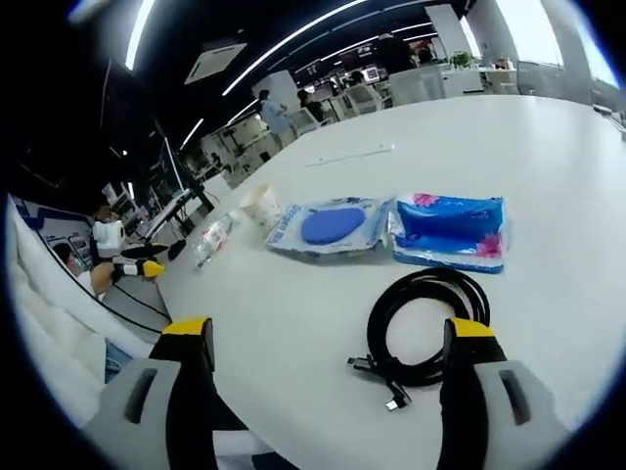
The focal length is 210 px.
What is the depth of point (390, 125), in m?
0.628
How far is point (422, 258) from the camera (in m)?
0.200
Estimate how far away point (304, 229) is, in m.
0.327
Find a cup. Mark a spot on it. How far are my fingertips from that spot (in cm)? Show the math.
Where the fingertips would meet: at (342, 312), depth ≈ 12.8 cm
Cup: at (259, 205), depth ≈ 33.9 cm
Ahead = object depth − fingertip depth = 33.9 − 12.8 = 21.1 cm
Right of the fingertips ≈ -12.2 cm
Down from the fingertips ≈ -9.4 cm
Total distance = √(ahead² + right² + down²) = √(21.1² + (-12.2)² + (-9.4)²) = 26.1 cm
